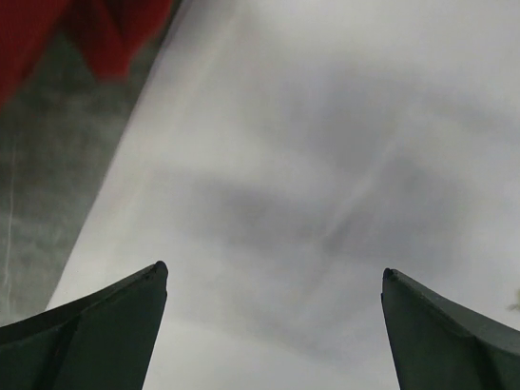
### how far away is the red cloth at (106, 29) from the camera in this shot
(in inches)
5.1 inches

### The red cloth at (106, 29), left of the hand or right of it?
left

